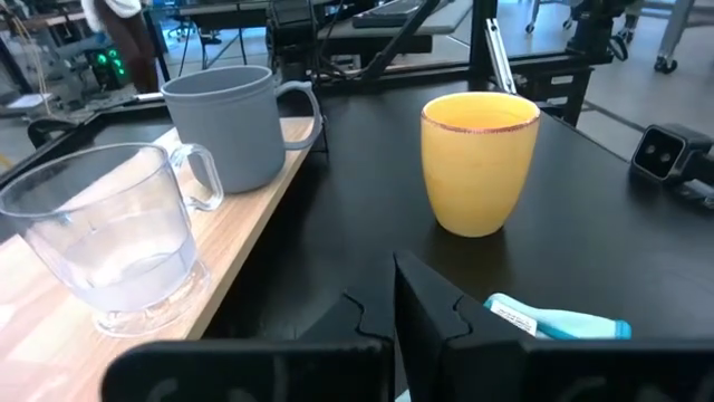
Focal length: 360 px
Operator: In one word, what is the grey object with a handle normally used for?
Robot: Drinking
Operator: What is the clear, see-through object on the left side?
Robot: It is a clear mug with a handle.
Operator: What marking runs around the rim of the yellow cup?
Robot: A thin reddish-brown line
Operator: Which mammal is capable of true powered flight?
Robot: The bat
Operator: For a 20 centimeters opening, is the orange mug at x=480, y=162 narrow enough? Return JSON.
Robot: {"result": true}
